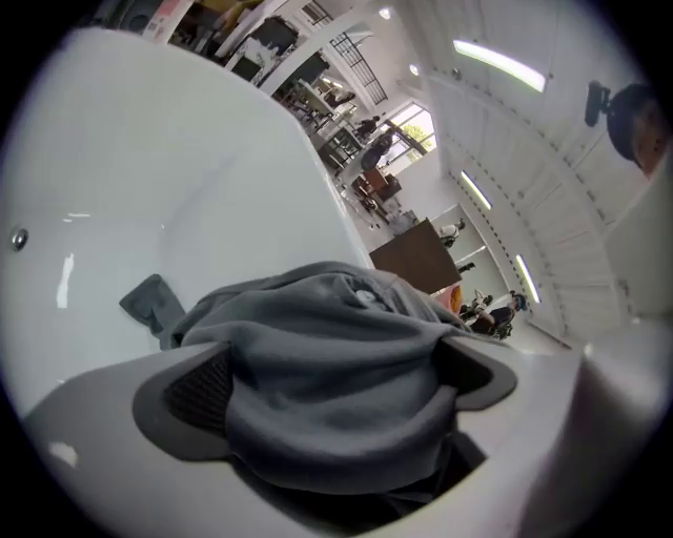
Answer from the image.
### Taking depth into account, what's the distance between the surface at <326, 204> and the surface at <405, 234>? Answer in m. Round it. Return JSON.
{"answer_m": 0.97}

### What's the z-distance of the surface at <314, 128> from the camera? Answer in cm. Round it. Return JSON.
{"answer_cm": 232}

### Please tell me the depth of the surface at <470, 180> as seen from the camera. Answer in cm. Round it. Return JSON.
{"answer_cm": 286}

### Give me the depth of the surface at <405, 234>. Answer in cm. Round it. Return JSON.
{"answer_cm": 104}

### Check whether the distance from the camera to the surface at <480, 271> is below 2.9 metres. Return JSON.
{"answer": false}

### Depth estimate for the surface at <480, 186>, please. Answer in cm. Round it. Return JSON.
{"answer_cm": 296}

